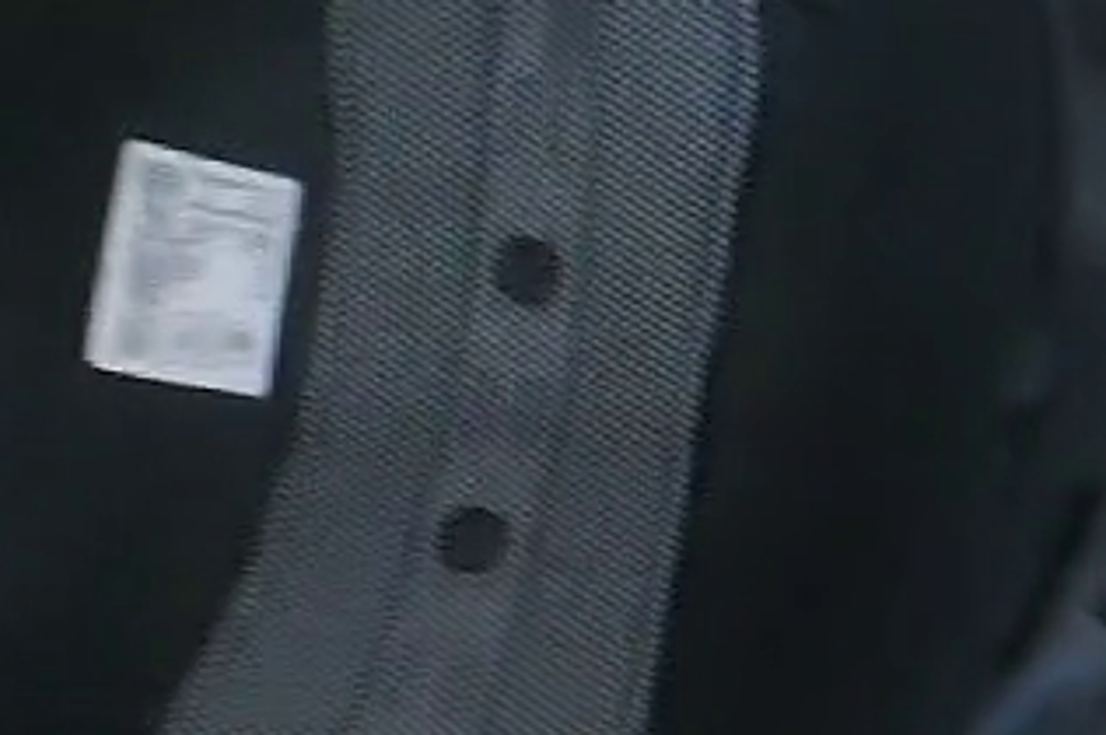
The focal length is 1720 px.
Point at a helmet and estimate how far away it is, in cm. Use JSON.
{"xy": [484, 477], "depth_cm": 29.9}
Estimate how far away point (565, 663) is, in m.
0.288
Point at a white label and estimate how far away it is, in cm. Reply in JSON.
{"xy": [194, 271], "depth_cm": 30.4}
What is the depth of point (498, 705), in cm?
28.6
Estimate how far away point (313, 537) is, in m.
0.298
